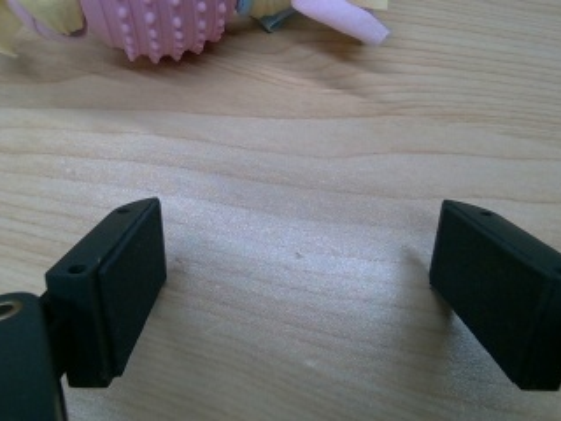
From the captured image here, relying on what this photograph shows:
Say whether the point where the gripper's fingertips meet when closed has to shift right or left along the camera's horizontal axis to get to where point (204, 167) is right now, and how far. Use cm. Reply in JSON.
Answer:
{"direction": "left", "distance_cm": 2.9}

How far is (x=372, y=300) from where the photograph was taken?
10.0cm

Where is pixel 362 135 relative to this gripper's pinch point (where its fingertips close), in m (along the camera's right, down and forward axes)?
(0.022, -0.031, 0.013)

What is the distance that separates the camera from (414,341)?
0.312 feet

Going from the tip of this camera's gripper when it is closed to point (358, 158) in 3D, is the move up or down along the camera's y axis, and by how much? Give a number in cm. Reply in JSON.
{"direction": "up", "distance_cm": 2.3}

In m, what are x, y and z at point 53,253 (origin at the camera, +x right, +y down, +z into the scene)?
(-0.063, 0.012, 0.103)

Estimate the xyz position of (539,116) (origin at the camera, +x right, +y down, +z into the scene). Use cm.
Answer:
(8.8, -3.2, 13.2)

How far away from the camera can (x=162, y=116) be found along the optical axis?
0.13 m

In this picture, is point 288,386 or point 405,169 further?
point 405,169

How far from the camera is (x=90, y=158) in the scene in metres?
0.12

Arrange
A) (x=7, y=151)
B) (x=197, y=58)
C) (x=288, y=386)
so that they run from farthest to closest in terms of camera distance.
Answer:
(x=197, y=58) > (x=7, y=151) > (x=288, y=386)

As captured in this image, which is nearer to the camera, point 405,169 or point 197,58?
point 405,169

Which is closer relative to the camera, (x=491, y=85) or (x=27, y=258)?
(x=27, y=258)

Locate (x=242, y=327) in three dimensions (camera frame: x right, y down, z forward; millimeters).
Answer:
(-10, 29, 96)

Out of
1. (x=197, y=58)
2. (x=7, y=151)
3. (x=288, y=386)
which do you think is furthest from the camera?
(x=197, y=58)

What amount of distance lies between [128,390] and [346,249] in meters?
0.07

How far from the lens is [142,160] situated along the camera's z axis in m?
0.12

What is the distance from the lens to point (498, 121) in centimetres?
13.0

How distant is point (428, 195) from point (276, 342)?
0.06 m

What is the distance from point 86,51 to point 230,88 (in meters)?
0.06

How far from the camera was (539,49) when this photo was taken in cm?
14.8

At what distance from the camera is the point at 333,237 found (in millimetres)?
108

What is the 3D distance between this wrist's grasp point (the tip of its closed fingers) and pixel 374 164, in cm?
3.3

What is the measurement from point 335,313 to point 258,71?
90mm

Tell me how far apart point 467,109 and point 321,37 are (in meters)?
0.06

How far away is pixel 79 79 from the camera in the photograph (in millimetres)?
134

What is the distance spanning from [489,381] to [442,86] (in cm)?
9.6
